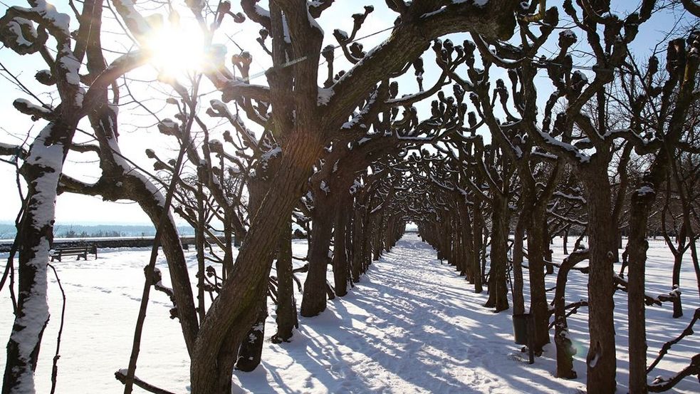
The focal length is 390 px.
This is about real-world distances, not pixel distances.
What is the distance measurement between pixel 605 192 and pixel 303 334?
17.9 feet

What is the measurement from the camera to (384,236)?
35.2 meters

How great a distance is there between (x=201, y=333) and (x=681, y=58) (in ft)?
15.5

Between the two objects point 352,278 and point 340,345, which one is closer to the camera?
point 340,345

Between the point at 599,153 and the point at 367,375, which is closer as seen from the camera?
the point at 599,153

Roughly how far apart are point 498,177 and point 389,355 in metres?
5.31

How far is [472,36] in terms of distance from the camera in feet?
14.9

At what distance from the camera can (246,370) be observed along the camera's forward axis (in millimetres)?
5160

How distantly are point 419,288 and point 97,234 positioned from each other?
5727cm

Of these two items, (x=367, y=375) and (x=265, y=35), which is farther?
(x=265, y=35)

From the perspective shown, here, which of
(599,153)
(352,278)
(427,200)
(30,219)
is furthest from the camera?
(427,200)

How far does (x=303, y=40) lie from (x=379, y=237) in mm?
23751

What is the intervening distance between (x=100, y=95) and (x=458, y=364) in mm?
5402

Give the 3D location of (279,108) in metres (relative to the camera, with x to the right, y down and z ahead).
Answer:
(-0.61, -0.76, 3.37)

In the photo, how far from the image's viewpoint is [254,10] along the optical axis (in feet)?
15.2

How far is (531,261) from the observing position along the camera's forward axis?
228 inches

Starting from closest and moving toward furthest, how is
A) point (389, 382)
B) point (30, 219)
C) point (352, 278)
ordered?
point (30, 219)
point (389, 382)
point (352, 278)

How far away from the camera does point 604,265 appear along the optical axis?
12.8 ft

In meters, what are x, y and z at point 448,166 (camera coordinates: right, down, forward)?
(3.78, -1.18, 14.99)

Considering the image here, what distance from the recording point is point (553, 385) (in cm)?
460

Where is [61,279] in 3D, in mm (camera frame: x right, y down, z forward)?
(-9537, 2732, 12875)

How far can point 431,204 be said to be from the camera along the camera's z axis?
26.4m

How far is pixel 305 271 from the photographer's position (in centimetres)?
897
